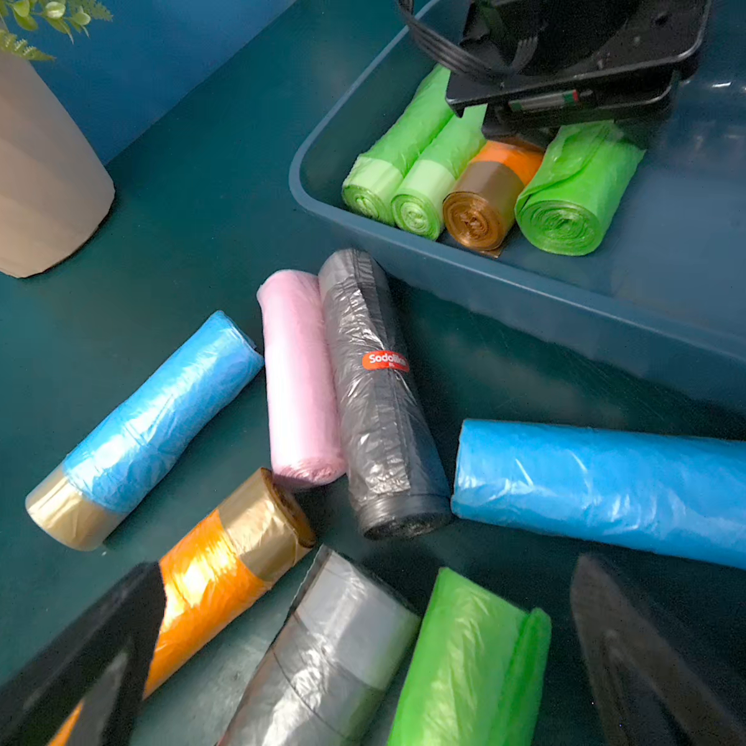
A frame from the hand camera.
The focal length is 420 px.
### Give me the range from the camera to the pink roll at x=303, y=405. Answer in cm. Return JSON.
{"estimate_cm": 23.2}

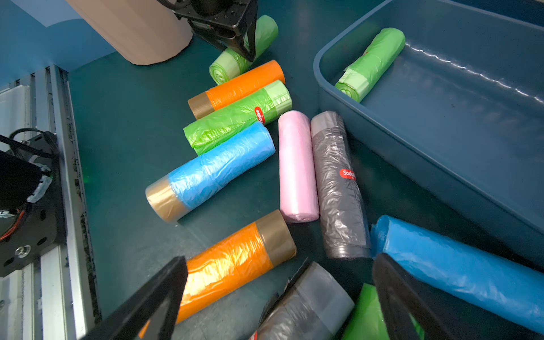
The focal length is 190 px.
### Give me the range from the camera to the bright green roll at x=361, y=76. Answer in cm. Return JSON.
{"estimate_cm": 26.7}

